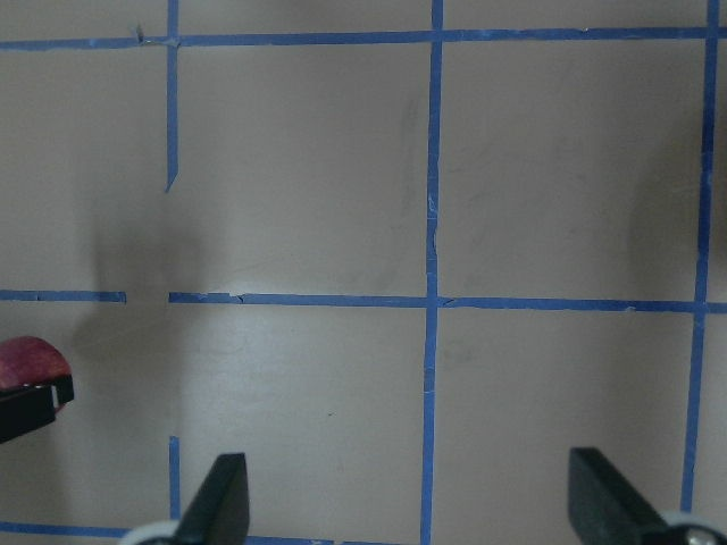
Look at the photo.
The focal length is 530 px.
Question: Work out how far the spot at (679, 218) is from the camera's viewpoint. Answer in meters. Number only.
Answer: 0.460

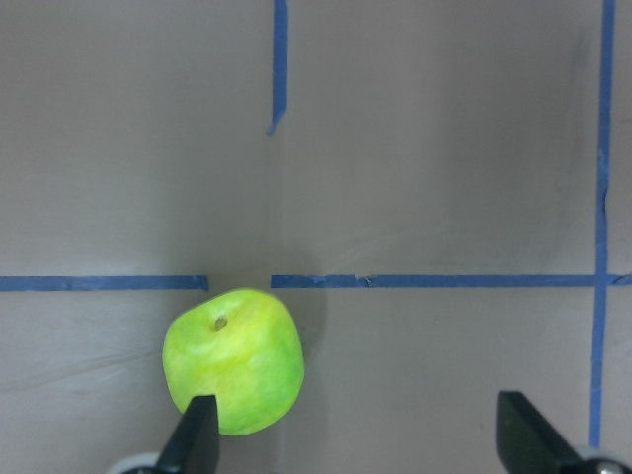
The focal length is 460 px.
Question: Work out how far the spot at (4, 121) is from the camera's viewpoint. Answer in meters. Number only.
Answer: 0.289

